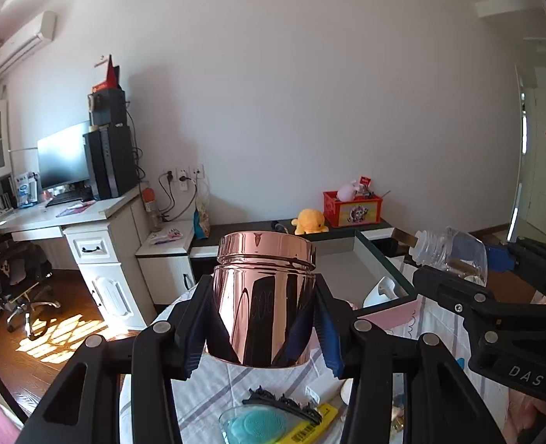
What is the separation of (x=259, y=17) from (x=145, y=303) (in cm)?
185.6

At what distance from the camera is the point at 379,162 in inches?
59.91

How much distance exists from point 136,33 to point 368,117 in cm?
165.4

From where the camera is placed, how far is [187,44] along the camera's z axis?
3.597 feet

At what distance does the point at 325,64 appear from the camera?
1248 millimetres

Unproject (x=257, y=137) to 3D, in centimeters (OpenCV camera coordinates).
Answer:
(-8.7, -50.1, 136.7)

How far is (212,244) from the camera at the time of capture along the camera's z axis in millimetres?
1269

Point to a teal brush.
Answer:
(255,427)

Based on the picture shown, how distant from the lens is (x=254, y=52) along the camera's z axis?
117.8cm

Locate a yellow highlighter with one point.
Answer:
(296, 437)

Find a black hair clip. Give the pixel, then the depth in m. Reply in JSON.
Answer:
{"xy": [285, 402], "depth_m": 0.209}

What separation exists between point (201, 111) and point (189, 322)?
1428 millimetres

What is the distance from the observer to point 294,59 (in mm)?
1221

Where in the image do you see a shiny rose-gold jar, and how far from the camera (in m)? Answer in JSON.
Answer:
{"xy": [262, 297], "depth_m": 0.086}

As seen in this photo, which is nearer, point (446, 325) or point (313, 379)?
point (313, 379)

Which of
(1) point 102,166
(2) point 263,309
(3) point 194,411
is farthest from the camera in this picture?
(1) point 102,166

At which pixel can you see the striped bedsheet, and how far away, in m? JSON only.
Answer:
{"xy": [203, 395], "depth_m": 0.225}

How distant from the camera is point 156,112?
1218 millimetres

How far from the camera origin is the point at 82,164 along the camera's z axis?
1.101m

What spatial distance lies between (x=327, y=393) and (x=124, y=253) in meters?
1.129

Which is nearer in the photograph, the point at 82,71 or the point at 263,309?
the point at 263,309

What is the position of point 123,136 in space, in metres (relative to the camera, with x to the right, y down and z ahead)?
(-0.826, -0.478, 1.079)
